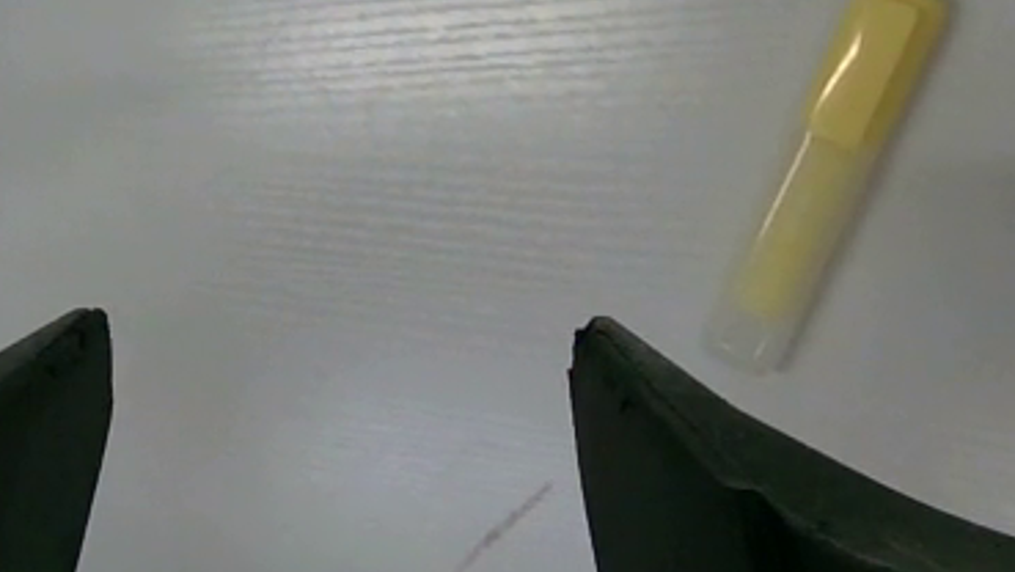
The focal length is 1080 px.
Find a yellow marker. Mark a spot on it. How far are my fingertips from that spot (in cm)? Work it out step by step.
Where the fingertips would meet: at (336, 337), depth ≈ 14.9 cm
Yellow marker: at (829, 169), depth ≈ 29.9 cm
Forward = object depth - fingertip depth = 29.9 - 14.9 = 15.0 cm
Right of the fingertips ≈ 13.1 cm
Down from the fingertips ≈ -2.7 cm
Distance = √(forward² + right² + down²) = √(15.0² + 13.1² + (-2.7)²) = 20.1 cm
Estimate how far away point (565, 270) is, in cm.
35.2
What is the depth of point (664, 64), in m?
0.326
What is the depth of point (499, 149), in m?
0.357
